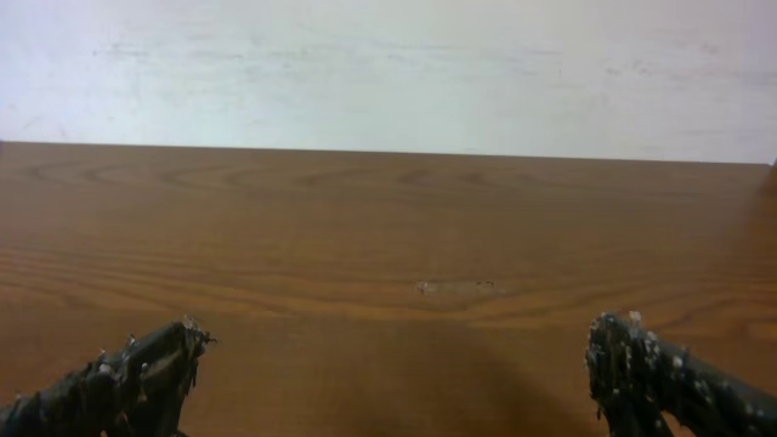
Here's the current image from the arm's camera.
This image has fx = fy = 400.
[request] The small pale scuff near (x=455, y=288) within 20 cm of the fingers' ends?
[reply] No.
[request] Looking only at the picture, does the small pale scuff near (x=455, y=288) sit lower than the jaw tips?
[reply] No.
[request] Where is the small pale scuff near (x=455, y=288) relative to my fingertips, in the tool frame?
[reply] Right 6.3 cm, down 13.7 cm, forward 22.8 cm.
